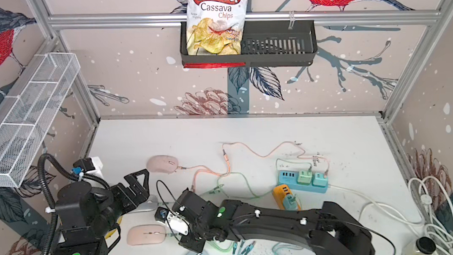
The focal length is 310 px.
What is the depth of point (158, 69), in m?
1.126
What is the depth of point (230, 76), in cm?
115.7
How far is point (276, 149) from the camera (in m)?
1.128
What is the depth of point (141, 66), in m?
1.111
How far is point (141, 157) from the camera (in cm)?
110.9
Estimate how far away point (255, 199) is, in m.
0.996
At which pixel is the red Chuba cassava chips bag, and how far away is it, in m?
(215, 38), 0.884 m
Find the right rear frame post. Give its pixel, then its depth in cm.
(417, 61), 106.3 cm
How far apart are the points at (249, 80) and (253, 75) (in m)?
0.027
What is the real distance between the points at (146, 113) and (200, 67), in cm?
42.0
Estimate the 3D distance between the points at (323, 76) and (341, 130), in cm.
22.8
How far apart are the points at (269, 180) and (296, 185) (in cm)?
9.5
